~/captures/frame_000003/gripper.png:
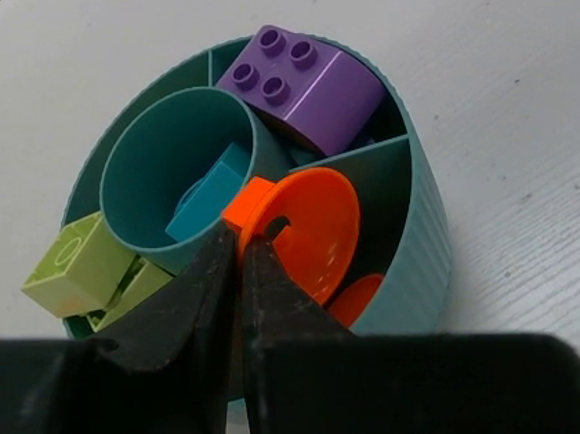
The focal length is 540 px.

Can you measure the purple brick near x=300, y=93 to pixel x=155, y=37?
About 27.2cm
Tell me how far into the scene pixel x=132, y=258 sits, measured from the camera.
About 19.5cm
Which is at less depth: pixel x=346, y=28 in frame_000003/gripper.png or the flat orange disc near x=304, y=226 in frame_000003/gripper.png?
The flat orange disc near x=304, y=226 in frame_000003/gripper.png
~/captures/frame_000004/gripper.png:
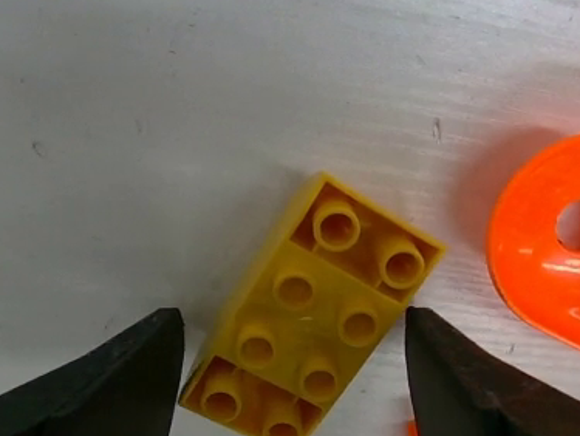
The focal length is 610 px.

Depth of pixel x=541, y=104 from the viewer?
About 13.6cm
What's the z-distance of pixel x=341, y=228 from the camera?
About 12.5cm
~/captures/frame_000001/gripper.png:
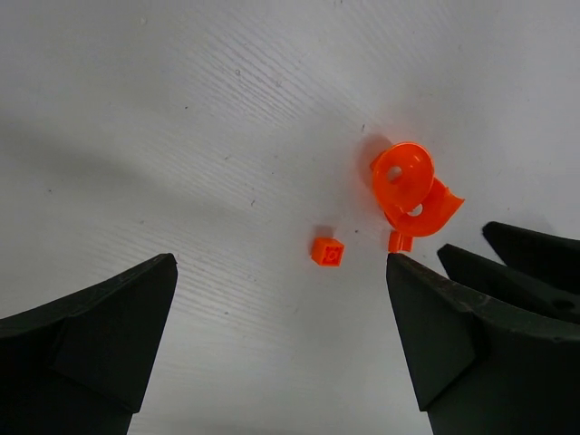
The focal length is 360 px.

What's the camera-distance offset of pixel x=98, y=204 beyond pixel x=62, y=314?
About 9.4cm
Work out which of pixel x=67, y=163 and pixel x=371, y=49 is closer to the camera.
Pixel x=67, y=163
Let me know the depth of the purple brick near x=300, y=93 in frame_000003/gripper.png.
About 17.8cm
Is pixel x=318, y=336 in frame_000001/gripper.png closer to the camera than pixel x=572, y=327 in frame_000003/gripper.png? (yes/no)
No
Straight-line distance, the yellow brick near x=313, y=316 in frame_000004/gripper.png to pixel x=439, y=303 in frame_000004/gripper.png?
About 3.9cm
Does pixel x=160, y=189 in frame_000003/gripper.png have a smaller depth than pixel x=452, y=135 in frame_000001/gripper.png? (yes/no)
Yes
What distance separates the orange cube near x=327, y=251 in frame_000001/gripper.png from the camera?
About 23.8cm
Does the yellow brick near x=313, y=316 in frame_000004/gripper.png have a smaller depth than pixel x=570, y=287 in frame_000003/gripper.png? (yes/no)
Yes
